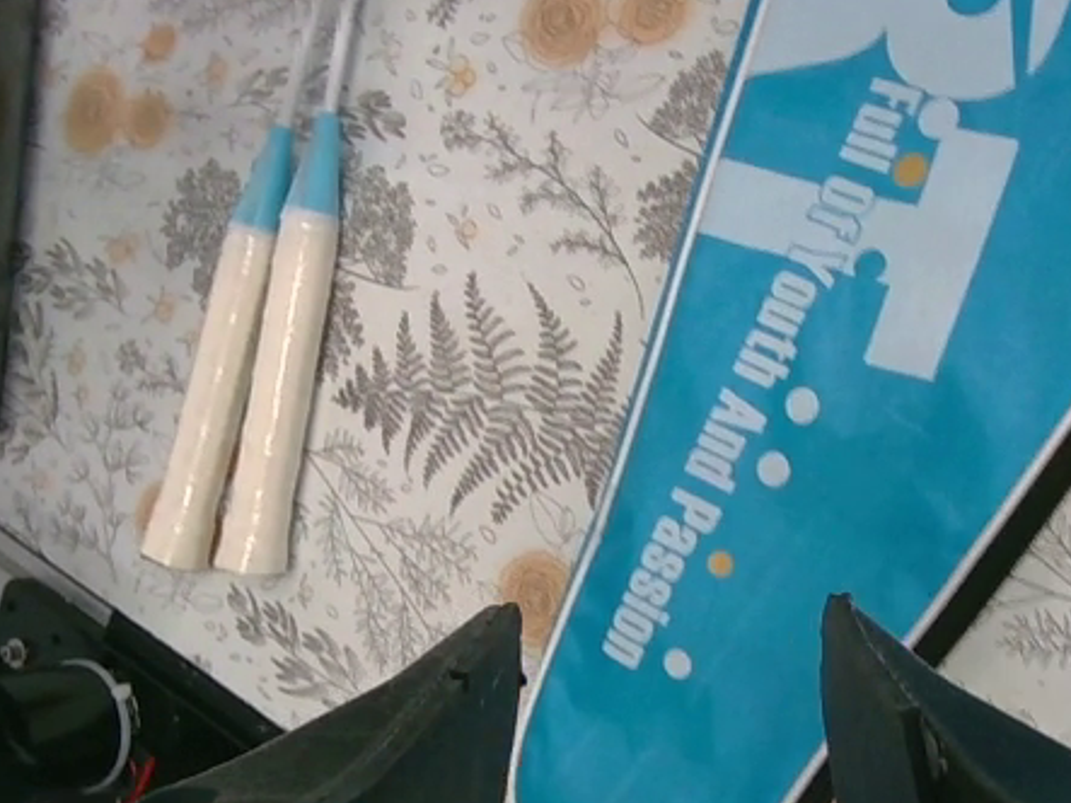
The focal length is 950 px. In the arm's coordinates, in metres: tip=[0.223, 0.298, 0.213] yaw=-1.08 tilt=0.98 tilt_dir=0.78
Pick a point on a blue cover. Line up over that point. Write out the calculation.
Blue cover: at (963, 182)
Spot straight below the gripper: (887, 587)
Offset right in the picture ~ 0.027 m
Offset up in the picture ~ 0.133 m
Picture right, in the arm's axes = (cos(yaw), sin(yaw)) = (cos(-1.08), sin(-1.08)) = (0.471, -0.882)
Picture up, in the arm's axes = (-sin(yaw), cos(yaw)) = (0.882, 0.471)
Move = offset right * picture right + offset up * picture up = 0.027 * (0.471, -0.882) + 0.133 * (0.882, 0.471) = (0.130, 0.039) m
Target = tip + move = (0.223, 0.298) + (0.130, 0.039) = (0.353, 0.337) m
Length of the move = sqrt(0.130**2 + 0.039**2) = 0.136 m
Lined up before the move (within 0.02 m)? 0.136 >= 0.02, so no
